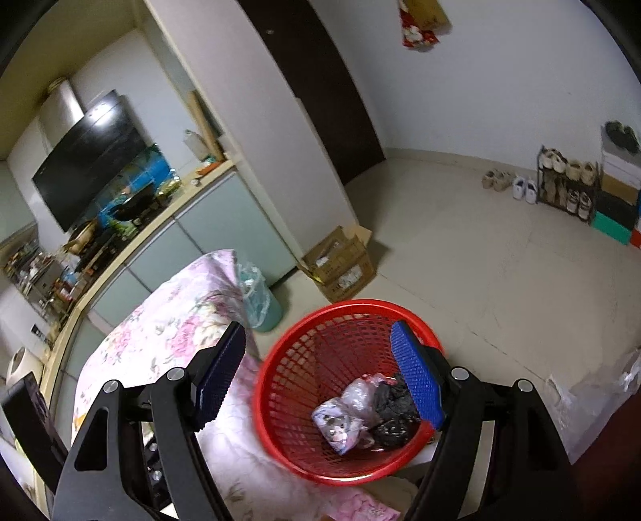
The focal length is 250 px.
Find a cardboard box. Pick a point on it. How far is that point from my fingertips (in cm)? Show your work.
Where the fingertips would meet: at (320, 331), depth ≈ 12.9 cm
Cardboard box: at (339, 265), depth ≈ 107.0 cm
Ahead = object depth - fingertip depth = 107.0 - 12.9 = 94.1 cm
Right of the fingertips ≈ 9.1 cm
Down from the fingertips ≈ -2.9 cm
Distance = √(ahead² + right² + down²) = √(94.1² + 9.1² + (-2.9)²) = 94.6 cm
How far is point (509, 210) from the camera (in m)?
1.059
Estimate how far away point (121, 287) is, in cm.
96.9
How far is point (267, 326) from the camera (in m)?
1.191
